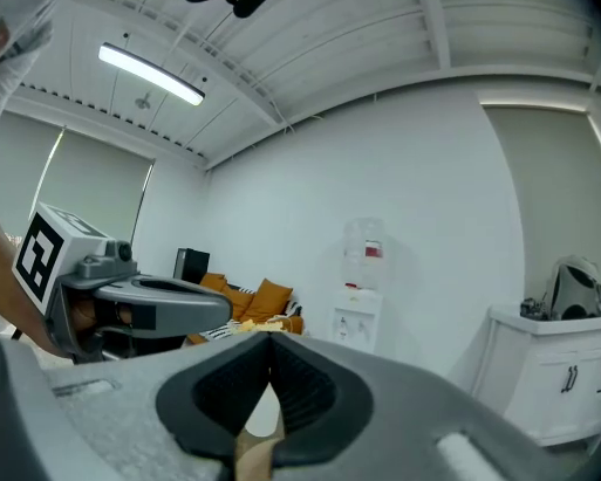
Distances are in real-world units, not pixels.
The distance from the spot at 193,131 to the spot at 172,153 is two feet.
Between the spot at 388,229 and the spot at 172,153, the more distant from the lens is the spot at 172,153.
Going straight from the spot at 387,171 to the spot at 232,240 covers seven feet.
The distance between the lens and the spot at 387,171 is five feet.
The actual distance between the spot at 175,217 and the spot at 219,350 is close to eleven feet.
